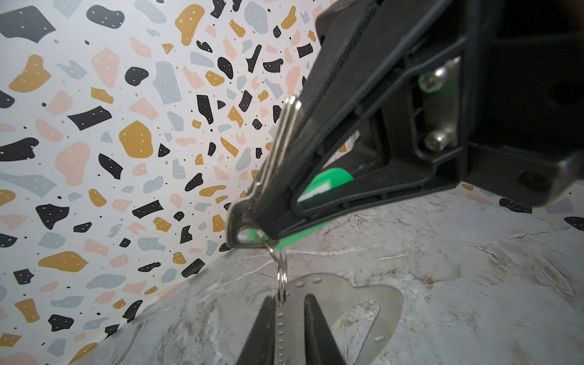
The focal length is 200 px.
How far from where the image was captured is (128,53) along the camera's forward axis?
1.185 ft

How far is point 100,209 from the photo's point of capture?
0.398 metres

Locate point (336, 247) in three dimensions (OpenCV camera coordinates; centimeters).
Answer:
(11.9, 12.5, 49.4)

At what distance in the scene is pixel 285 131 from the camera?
0.067 metres

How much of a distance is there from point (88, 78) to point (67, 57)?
0.102ft

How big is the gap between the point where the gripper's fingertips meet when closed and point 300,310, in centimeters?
33.0

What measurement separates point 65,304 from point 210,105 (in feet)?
1.577

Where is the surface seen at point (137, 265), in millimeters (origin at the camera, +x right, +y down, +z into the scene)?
(-345, 156, 466)

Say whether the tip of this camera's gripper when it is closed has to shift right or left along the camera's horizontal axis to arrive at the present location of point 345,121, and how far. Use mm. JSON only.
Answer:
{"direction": "right", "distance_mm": 19}

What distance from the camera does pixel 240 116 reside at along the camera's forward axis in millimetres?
510

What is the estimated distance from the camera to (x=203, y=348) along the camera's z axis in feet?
1.260

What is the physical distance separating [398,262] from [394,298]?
0.079 meters

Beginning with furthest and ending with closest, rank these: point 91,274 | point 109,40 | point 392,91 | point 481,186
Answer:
1. point 91,274
2. point 109,40
3. point 481,186
4. point 392,91

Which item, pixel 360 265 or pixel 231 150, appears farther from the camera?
pixel 231 150

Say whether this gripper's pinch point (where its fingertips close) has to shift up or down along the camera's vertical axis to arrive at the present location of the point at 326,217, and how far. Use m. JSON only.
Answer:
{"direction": "up", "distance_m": 0.042}

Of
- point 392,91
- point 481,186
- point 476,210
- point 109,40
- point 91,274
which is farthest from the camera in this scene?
point 476,210

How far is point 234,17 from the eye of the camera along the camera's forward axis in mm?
442

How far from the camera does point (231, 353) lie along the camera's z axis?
365mm

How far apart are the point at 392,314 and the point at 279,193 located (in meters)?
0.391

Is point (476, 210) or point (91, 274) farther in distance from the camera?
point (476, 210)

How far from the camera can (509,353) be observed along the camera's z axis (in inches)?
11.04

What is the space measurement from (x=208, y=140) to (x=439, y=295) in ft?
1.811

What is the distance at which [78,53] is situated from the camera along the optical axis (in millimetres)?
327

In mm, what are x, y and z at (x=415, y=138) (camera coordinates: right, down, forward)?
(46, -18, 73)

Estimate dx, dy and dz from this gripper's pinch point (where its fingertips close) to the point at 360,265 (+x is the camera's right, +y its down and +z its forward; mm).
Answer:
(159, 97, 348)

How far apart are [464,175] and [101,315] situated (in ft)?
2.168
